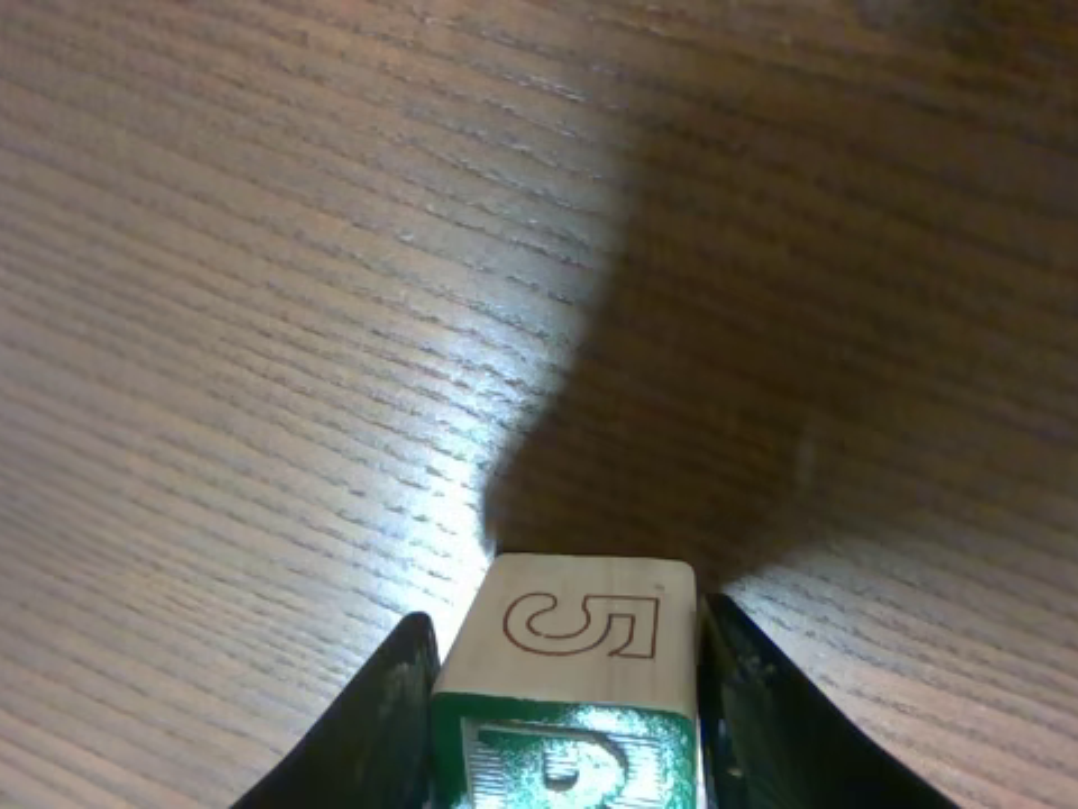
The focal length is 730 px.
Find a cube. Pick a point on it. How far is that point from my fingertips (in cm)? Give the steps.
Where the fingertips would meet: pixel (548, 669), depth ≈ 9.5 cm
Cube: pixel (564, 695), depth ≈ 7.7 cm
Ahead = object depth - fingertip depth = 7.7 - 9.5 = -1.8 cm
Right of the fingertips ≈ 0.2 cm
Down from the fingertips ≈ -0.4 cm
Total distance = sqrt(ahead^2 + right^2 + down^2) = sqrt((-1.8)^2 + 0.2^2 + (-0.4)^2) = 1.9 cm
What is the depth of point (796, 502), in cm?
9.8
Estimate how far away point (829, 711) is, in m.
0.065
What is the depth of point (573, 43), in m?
0.086
